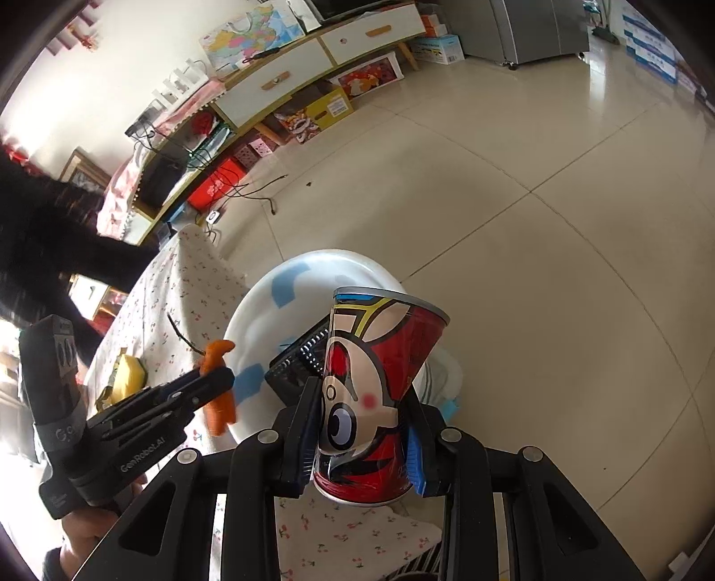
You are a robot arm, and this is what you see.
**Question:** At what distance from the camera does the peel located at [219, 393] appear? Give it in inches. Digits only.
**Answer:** 6.7

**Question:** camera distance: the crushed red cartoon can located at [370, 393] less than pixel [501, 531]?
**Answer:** Yes

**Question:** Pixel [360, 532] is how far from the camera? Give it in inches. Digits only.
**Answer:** 9.3

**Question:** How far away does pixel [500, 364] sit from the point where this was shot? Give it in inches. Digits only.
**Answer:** 16.8

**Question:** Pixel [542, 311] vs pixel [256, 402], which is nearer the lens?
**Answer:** pixel [256, 402]

